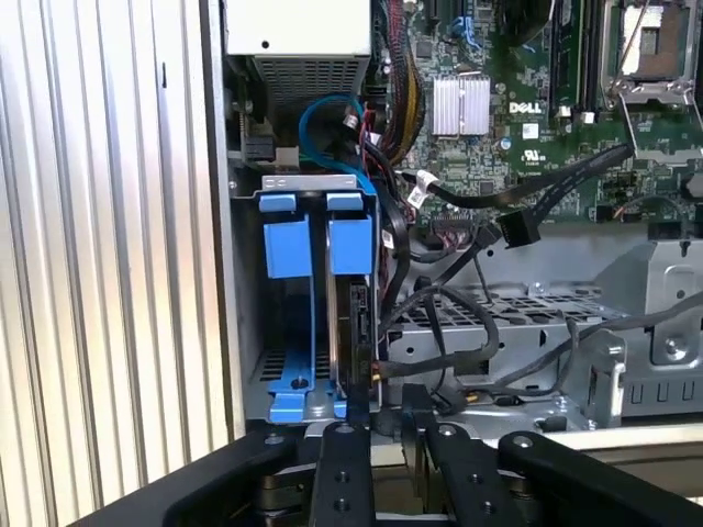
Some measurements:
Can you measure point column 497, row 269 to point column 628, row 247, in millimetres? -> 121 millimetres
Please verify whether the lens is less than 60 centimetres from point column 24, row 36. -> yes
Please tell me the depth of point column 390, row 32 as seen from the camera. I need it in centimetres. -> 25.3 centimetres
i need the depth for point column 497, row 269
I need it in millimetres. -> 371 millimetres
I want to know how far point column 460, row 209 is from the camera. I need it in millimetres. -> 352 millimetres
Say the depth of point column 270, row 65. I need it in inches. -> 7.7 inches
